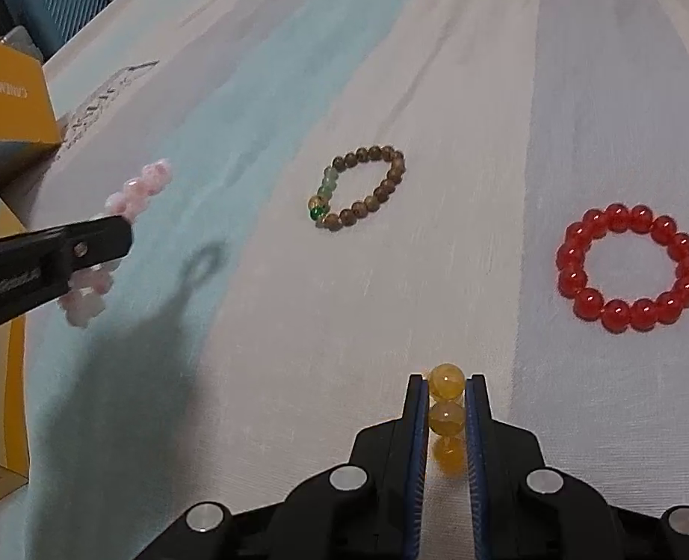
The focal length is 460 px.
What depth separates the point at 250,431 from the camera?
197mm

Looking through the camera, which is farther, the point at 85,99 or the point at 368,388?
the point at 85,99

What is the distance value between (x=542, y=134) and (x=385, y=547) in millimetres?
261

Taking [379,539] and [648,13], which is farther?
[648,13]

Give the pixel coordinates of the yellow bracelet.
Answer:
(445, 416)

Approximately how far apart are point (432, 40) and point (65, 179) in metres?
0.384

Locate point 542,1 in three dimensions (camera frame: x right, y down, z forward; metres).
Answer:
(0.193, -0.300, 0.392)

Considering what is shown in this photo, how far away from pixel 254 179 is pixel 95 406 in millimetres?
174

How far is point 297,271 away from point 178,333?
75mm

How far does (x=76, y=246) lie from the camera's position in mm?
164

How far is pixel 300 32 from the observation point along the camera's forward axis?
17.81 inches

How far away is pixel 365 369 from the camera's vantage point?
0.198 m

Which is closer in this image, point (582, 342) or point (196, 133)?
point (582, 342)

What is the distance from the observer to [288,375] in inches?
8.16

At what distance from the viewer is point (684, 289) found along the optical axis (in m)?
0.167

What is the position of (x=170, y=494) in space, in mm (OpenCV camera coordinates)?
(-87, 98, 190)

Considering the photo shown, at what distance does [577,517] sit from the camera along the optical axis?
0.058 metres

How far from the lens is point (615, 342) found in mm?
171

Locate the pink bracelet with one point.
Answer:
[140, 188]
